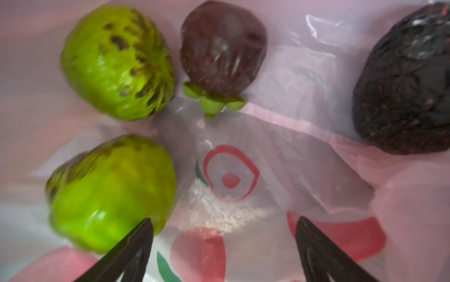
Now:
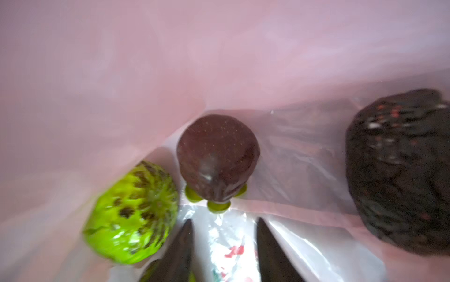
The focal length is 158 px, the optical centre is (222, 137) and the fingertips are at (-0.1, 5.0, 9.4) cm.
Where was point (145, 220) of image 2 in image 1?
[140, 63]
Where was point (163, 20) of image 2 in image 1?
out of view
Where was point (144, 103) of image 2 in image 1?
out of view
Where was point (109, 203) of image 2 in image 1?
[99, 27]
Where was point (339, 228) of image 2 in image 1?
[325, 143]
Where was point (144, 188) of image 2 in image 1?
[142, 31]
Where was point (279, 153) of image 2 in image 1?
[288, 65]
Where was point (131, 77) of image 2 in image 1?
out of view
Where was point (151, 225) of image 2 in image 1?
[146, 74]
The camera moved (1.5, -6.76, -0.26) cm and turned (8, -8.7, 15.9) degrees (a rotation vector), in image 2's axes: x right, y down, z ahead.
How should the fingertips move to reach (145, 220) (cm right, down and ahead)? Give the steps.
Match in image 1: (140, 63)
Lens distortion: small, but non-square pixels can throw off triangulation
Depth ≈ 11.7 cm
Right of the camera ≈ -5.7 cm
Down from the camera ≈ 5.8 cm
Offset = (right, down, depth) − fingertips = (-5.7, 5.8, 11.7) − (-0.1, 5.0, 9.4) = (-5.6, 0.8, 2.3) cm
Is that point where the fingertips would close? no
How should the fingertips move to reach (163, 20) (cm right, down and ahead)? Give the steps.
Match in image 1: out of view, so can't triangulate
Depth ≈ 18.9 cm
Right of the camera ≈ -7.0 cm
Down from the camera ≈ -13.1 cm
Offset = (right, down, depth) − fingertips = (-7.0, -13.1, 18.9) − (-0.1, 5.0, 9.4) = (-6.9, -18.1, 9.5) cm
Is that point where the fingertips would close? no
